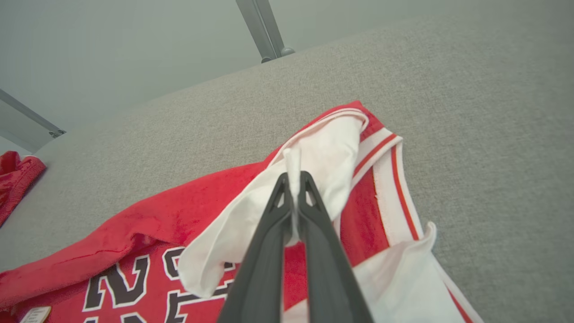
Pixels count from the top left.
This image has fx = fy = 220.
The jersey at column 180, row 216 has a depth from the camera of 7.5 in.
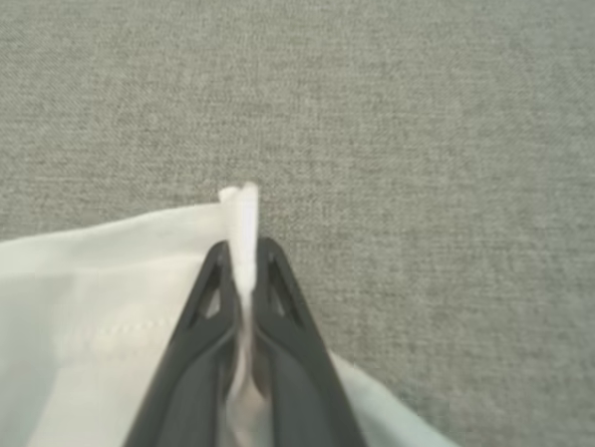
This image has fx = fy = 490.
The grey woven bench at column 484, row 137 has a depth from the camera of 4.4 in.
